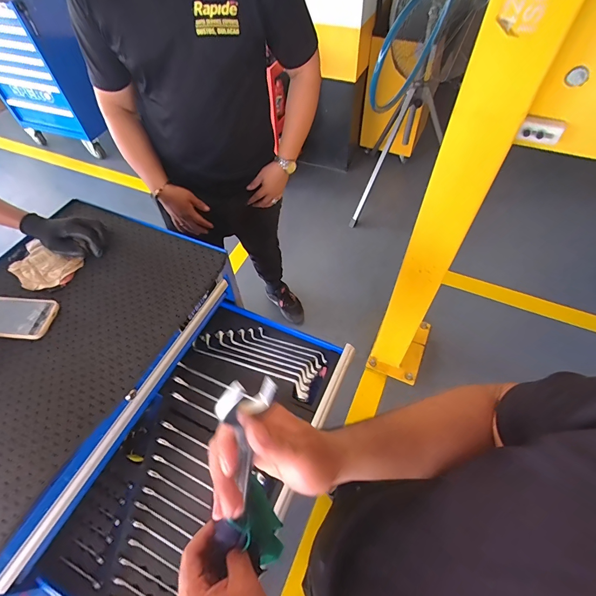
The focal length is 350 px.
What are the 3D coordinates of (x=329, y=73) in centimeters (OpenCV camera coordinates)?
(18.0, -129.9, 200.5)

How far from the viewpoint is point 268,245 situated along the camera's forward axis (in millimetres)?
1492

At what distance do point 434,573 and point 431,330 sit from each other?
61.65 inches

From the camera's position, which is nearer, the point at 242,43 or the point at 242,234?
the point at 242,43

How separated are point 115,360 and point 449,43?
6.349ft

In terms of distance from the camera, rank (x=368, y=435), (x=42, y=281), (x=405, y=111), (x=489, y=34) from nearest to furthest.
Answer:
1. (x=368, y=435)
2. (x=489, y=34)
3. (x=42, y=281)
4. (x=405, y=111)

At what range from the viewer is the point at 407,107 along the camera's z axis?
178.8 cm

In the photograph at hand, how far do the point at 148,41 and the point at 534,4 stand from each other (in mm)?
727

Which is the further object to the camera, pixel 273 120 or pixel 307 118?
pixel 273 120

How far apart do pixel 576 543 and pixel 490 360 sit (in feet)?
5.961

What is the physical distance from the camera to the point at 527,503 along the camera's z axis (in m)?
0.225

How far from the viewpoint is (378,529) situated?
37.4 cm

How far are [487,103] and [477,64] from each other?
0.205 feet

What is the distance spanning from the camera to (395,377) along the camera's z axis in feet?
5.169

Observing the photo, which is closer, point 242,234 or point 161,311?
point 161,311

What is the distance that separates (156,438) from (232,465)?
49.3 cm

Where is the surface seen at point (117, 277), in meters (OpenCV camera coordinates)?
(-0.382, -0.043, 0.731)

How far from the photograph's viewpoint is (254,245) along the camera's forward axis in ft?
4.768

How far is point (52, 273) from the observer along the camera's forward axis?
728 mm

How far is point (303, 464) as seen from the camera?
0.909 feet

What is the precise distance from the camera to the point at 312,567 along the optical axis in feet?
1.856

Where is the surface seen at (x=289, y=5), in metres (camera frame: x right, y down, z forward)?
(-0.019, -0.660, 0.780)

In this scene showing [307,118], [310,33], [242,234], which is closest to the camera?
[310,33]
